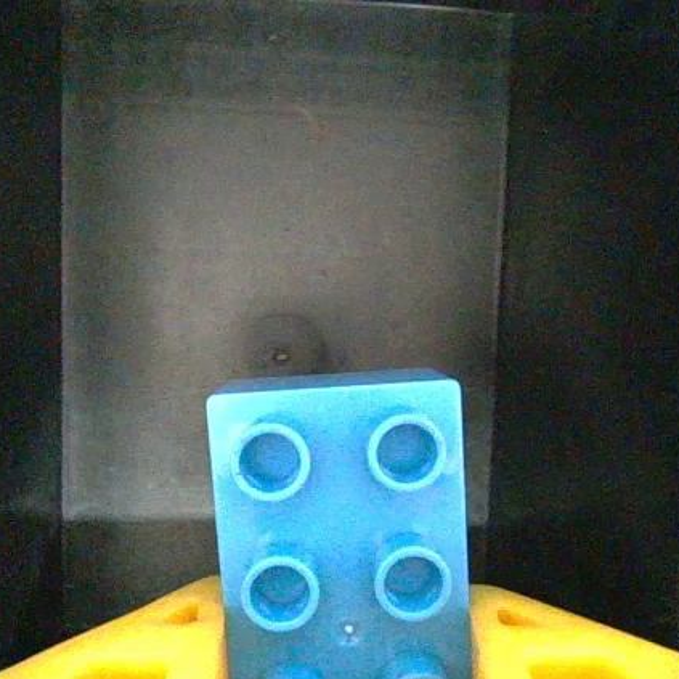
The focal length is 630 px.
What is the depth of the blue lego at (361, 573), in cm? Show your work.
Actual size: about 3.0 cm
Endpoints: (221, 581), (466, 568)
Size in the image = sqrt((466 - 221)^2 + (581 - 568)^2) = 245 px
Depth = focal length * actual size / size in the image = 630 * 3.0 / 245 = 7.7 cm
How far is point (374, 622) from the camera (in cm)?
7.8
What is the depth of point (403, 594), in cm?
7.8
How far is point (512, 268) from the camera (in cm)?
13.7
